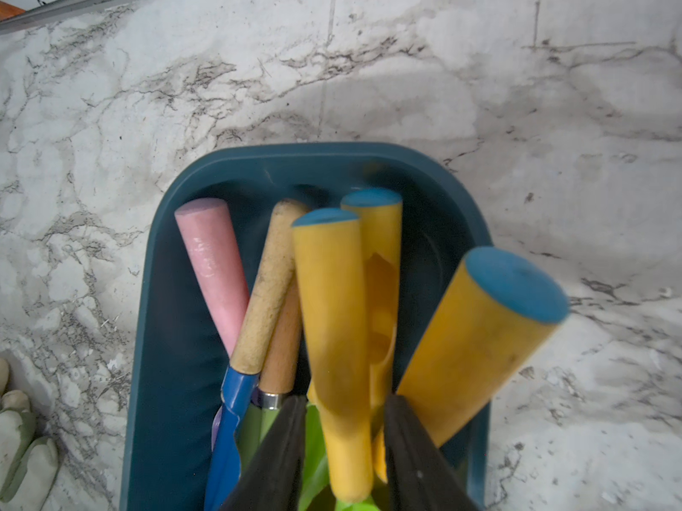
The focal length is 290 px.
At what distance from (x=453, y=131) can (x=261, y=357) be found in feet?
0.531

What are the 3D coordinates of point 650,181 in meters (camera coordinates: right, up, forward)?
(0.149, 0.033, 0.139)

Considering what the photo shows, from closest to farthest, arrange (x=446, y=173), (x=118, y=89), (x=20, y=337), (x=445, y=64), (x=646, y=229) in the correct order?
1. (x=446, y=173)
2. (x=646, y=229)
3. (x=445, y=64)
4. (x=118, y=89)
5. (x=20, y=337)

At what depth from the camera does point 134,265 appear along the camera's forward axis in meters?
0.243

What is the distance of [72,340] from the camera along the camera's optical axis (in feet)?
0.865

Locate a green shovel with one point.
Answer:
(332, 309)

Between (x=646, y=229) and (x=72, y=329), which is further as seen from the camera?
(x=72, y=329)

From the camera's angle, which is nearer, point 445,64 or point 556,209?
point 556,209

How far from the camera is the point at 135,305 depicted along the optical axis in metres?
0.241

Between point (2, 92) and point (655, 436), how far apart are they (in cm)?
62.0

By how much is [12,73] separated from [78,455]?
391 millimetres

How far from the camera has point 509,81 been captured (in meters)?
0.160

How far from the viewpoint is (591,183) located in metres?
0.146

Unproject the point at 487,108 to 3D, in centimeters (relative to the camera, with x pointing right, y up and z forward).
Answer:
(8.3, 7.8, 16.3)

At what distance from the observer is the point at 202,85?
229 mm

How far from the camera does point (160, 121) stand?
9.54 inches

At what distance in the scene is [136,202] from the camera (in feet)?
0.809

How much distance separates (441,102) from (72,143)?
0.343 meters

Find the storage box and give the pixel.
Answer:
[302,152]
